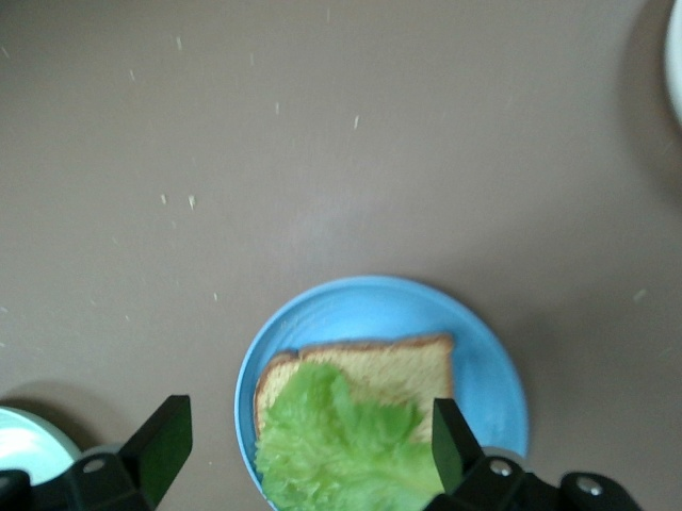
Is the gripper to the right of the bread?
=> No.
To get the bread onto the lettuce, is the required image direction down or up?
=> down
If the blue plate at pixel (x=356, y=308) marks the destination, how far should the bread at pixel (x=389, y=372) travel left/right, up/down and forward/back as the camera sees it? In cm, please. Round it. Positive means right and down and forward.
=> [-2, -4, +2]
